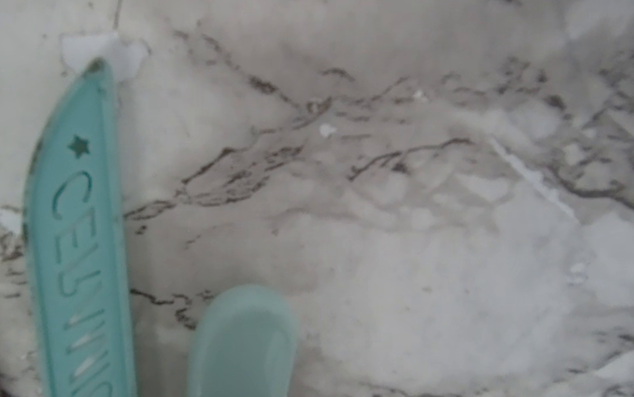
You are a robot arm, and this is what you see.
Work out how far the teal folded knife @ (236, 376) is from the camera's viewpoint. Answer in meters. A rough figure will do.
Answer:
0.08 m from the camera.
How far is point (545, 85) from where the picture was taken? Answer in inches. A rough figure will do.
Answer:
The camera is 4 in from point (545, 85).
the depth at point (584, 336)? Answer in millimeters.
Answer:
Somewhere near 123 mm.
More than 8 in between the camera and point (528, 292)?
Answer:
No
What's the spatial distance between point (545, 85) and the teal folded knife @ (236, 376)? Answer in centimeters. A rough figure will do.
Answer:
9 cm or so.
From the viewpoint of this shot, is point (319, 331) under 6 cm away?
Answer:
No
